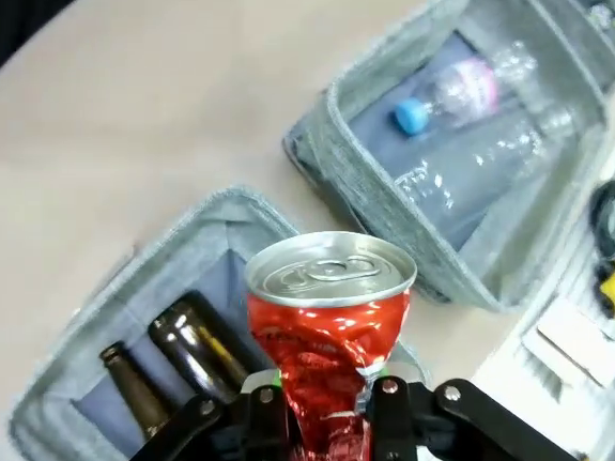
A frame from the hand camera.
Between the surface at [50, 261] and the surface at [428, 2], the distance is 38.8 cm.
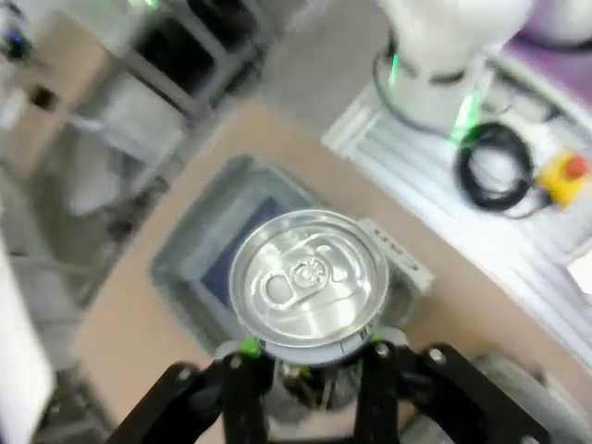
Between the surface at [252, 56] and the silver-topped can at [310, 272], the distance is 164.9 cm.
